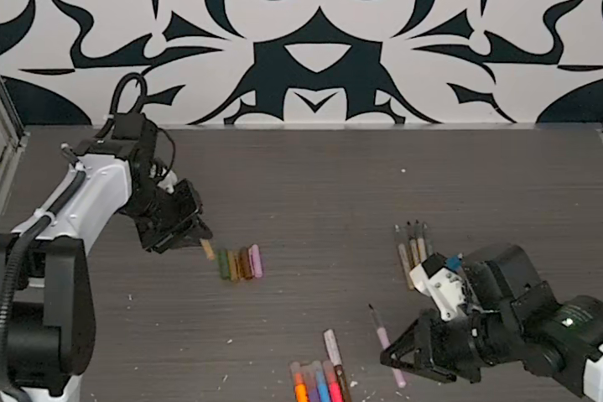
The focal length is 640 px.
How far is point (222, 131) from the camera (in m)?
1.275
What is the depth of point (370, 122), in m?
1.267
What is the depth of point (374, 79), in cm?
117.6
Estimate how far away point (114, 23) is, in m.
1.101
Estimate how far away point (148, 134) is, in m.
0.854
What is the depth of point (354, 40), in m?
1.138
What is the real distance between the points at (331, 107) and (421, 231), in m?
0.319
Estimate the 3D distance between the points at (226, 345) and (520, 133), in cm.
72.7
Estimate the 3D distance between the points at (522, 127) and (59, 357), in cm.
101.6
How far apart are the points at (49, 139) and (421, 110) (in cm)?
73.0
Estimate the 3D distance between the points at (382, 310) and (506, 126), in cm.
51.7
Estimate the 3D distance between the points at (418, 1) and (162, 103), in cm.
51.2
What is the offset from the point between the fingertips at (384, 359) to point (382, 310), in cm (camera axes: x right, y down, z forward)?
2.7, -2.5, 19.6
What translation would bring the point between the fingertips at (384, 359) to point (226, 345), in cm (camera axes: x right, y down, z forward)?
-21.2, 2.3, 17.0
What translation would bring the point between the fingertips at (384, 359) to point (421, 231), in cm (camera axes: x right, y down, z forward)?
10.5, -14.1, 28.7
